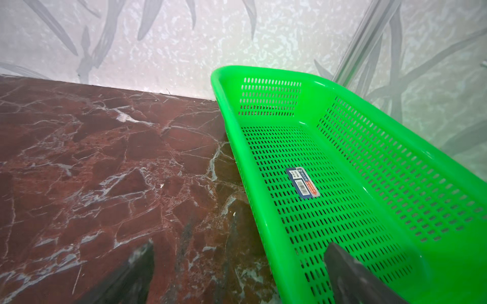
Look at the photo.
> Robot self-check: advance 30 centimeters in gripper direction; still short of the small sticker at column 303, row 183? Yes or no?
no
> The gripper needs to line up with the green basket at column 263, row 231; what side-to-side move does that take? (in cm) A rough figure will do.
The lateral offset of the green basket at column 263, row 231 from the gripper fingertips is 2 centimeters right.
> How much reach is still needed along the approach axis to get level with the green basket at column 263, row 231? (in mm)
The gripper's remaining advance to be level with the green basket at column 263, row 231 is 13 millimeters.
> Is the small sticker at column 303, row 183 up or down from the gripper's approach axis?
To aim directly at the small sticker at column 303, row 183, the end effector must shift, in its own frame, down.
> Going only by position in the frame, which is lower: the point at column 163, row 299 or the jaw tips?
In the frame, the point at column 163, row 299 appears lower than the jaw tips.
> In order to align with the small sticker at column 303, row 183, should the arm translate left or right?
In the photo, the small sticker at column 303, row 183 is found to the right of the gripper.
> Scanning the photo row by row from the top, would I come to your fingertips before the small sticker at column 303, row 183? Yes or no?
No.
